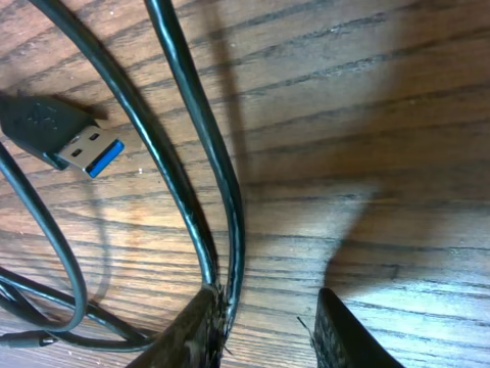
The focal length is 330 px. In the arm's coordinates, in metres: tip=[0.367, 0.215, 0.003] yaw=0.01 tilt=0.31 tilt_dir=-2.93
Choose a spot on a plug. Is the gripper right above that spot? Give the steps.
Plug: pixel (54, 131)
Spot straight below the gripper: (284, 280)
Gap right in the image ≈ -0.067 m
Gap up in the image ≈ 0.044 m
Image right, in the arm's axes = (cos(yaw), sin(yaw)) = (cos(0.01), sin(0.01)) = (1.000, 0.010)
Image up, in the arm's axes = (-sin(yaw), cos(yaw)) = (-0.010, 1.000)
Move = gap right × image right + gap up × image up = -0.067 × (1.000, 0.010) + 0.044 × (-0.010, 1.000) = (-0.067, 0.043) m
Target = tip + move = (0.367, 0.215) + (-0.067, 0.043) = (0.300, 0.258) m
Length of the move = √((-0.067)² + 0.043²) = 0.080 m
Lined up (within 0.02 m)? 0.080 ≥ 0.02, so no
